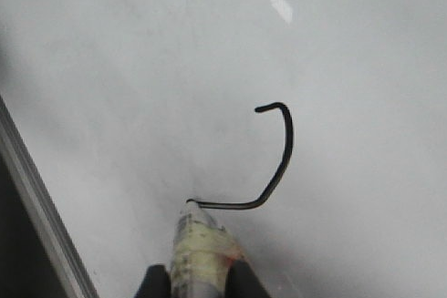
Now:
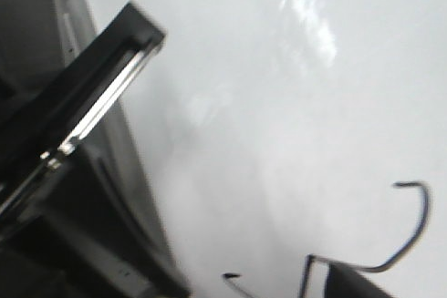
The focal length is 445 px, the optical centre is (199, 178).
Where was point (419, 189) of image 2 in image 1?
[278, 111]
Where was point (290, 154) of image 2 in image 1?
[154, 97]
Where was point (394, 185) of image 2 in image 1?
[255, 110]
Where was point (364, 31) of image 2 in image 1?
out of view
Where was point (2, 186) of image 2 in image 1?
moved
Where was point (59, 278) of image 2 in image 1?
on the gripper
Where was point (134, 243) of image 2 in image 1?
moved
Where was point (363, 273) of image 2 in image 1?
[240, 213]
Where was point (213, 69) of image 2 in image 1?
[67, 16]
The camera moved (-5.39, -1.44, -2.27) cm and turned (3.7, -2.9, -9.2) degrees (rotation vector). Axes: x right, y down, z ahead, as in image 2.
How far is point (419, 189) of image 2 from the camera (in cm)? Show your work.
Match in image 1: (278, 111)
Lens distortion: small
Without the rotation = (278, 111) rotated by (-3.7, 2.9, 9.2) degrees = (308, 155)
Shift in x = 308 - 419 = -111 px
Pixels from centre = 308 - 199 = 109 px
Depth = (focal length * move right - pixels from centre * move ahead) / shift = (445 * (-5.39) - 109 * (-2.27)) / (-111) = (-2398.55 - (-247.43)) / (-111) = -2151.12 / (-111) = 19.4 cm
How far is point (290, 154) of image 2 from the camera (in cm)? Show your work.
Match in image 1: (154, 97)
Lens distortion: small
Without the rotation = (154, 97) rotated by (-3.7, 2.9, 9.2) degrees = (188, 122)
Shift in x = 188 - 290 = -102 px
Pixels from centre = 188 - 199 = -11 px
Depth = (focal length * move right - pixels from centre * move ahead) / shift = (445 * (-5.39) - (-11) * (-2.27)) / (-102) = (-2398.55 - 24.97) / (-102) = -2423.52 / (-102) = 23.8 cm
